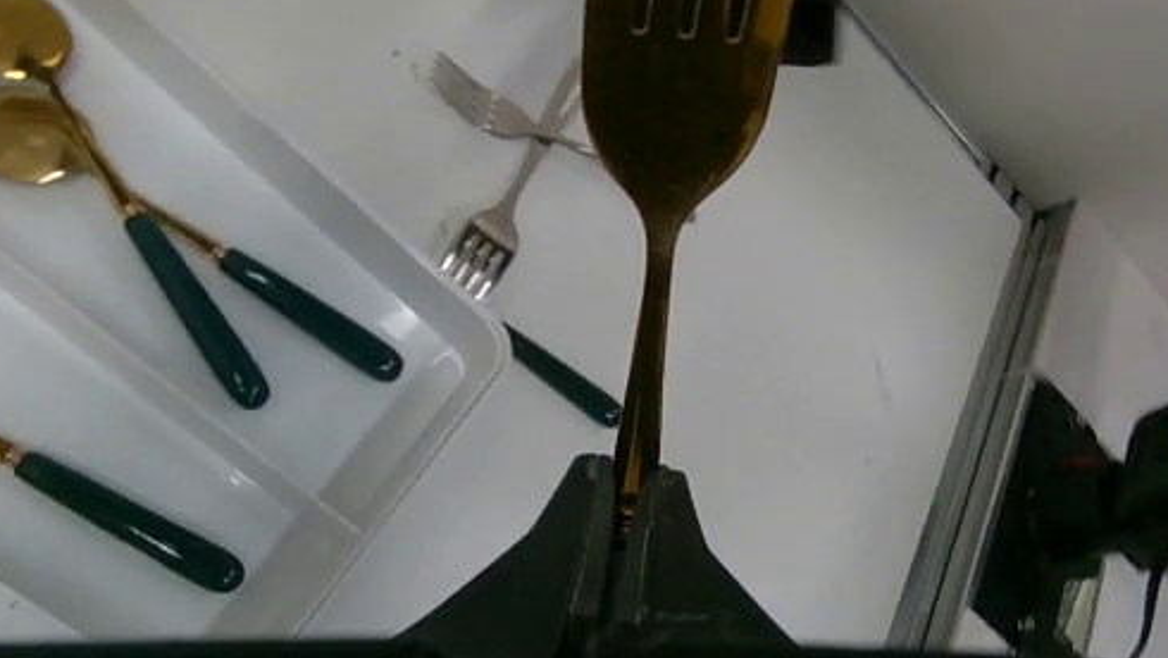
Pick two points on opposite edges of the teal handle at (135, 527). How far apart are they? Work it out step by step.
True span ~ 8.5 cm
Edges: (16, 465), (243, 583)
Span in pixels = sqrt((243 - 16)**2 + (583 - 465)**2) = 256 px
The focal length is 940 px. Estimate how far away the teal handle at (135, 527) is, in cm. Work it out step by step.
Distance from the camera = focal length * true span / span in pixels = 940 * 8.5 / 256 = 31.2 cm
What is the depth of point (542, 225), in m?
0.477
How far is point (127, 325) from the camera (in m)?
0.352
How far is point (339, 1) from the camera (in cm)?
44.0
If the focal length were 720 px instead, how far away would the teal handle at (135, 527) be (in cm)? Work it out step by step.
Distance from the camera = focal length * true span / span in pixels = 720 * 8.5 / 256 = 23.9 cm
